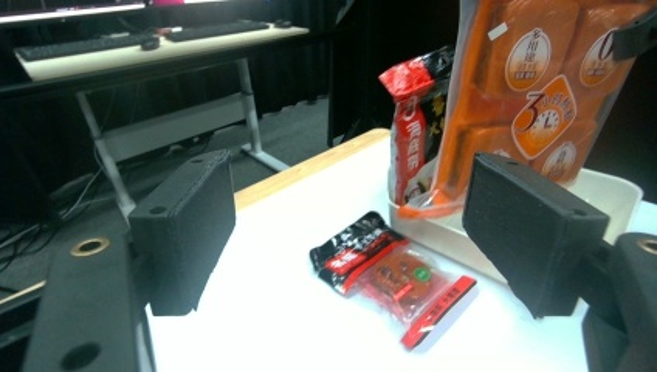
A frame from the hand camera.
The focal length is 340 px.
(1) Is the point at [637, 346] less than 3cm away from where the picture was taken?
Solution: nope
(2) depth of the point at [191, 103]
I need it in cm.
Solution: roughly 211.1cm
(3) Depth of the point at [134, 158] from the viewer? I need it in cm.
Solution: roughly 199.8cm
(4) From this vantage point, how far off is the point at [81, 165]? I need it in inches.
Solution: roughly 72.2in
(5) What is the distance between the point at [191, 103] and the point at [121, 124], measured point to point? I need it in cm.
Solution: roughly 46.0cm
